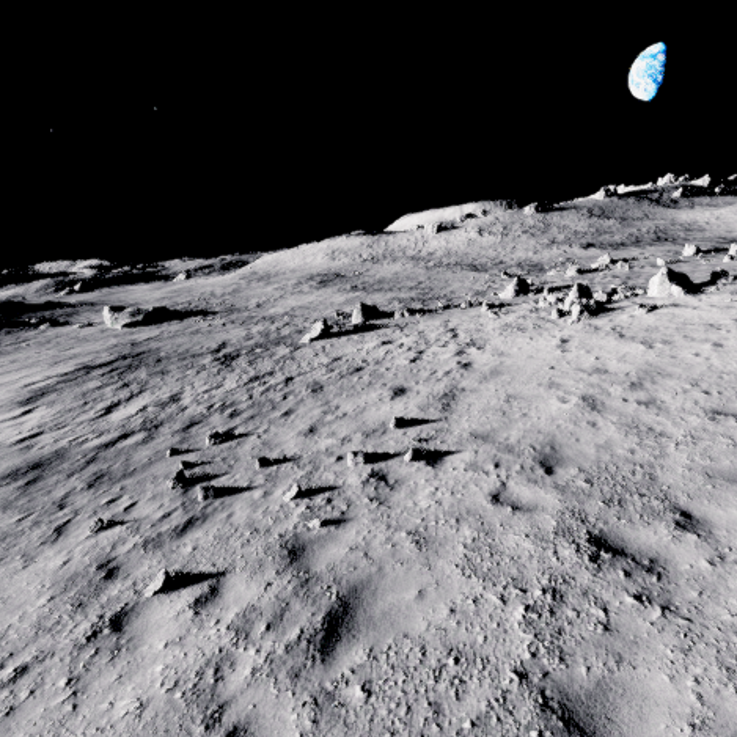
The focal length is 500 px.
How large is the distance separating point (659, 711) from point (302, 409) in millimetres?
11563

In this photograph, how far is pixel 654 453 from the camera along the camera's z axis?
7.34m

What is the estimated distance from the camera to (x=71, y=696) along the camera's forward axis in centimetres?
542

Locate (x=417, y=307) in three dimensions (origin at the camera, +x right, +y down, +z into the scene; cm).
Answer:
(375, -463, 3716)

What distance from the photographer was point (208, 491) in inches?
375

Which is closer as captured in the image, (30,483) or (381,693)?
(381,693)

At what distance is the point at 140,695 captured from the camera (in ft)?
17.1

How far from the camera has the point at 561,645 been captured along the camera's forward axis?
178 inches

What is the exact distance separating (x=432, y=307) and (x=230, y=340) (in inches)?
556

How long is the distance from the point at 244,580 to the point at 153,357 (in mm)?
27795

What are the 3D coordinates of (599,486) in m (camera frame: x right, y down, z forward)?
(3.22, 1.63, 6.84)

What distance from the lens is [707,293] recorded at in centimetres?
1717

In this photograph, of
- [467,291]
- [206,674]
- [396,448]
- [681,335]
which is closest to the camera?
[206,674]

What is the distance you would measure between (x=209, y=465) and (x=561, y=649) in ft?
28.1

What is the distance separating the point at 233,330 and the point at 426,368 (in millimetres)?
26063

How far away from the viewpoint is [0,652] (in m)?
6.42

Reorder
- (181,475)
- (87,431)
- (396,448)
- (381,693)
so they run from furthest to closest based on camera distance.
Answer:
(87,431), (181,475), (396,448), (381,693)

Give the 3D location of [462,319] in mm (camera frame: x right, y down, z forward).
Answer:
(5108, -2634, 26418)

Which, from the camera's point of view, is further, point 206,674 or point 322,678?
point 206,674

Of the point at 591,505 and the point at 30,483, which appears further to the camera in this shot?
the point at 30,483

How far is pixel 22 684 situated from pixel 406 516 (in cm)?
460

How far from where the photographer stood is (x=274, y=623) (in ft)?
18.9

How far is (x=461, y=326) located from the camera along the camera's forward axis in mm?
24057
